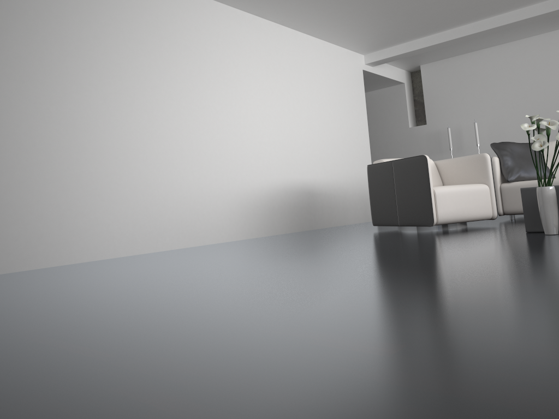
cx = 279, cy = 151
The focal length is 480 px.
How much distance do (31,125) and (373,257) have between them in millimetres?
2562

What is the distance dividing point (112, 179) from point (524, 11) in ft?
16.9

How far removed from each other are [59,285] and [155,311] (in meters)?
1.10

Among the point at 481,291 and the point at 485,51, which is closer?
the point at 481,291

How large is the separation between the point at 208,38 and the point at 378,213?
245 cm

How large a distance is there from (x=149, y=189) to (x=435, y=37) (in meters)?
4.50

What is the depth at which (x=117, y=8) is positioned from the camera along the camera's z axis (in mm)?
4127

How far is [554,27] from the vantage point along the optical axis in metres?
6.70

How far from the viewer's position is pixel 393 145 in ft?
27.6

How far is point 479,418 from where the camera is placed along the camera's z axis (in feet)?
2.18

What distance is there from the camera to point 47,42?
3.63m

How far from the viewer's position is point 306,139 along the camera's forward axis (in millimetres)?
5942

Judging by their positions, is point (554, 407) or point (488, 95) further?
point (488, 95)

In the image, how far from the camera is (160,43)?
443cm

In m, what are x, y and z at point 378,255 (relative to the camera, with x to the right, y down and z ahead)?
(0.55, 0.58, 2.70)

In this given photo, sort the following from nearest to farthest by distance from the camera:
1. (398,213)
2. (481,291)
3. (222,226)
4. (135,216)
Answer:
1. (481,291)
2. (135,216)
3. (398,213)
4. (222,226)

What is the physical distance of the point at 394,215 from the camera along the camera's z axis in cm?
446

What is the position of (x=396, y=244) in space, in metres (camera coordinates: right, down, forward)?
(0.79, 0.62, 3.25)

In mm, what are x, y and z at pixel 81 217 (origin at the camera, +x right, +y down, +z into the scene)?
(-1504, 499, 3653)

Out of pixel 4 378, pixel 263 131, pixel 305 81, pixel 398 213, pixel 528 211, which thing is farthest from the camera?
pixel 305 81

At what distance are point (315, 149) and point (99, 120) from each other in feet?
9.54

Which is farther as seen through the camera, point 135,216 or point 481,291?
point 135,216

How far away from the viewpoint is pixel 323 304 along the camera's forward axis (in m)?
1.49
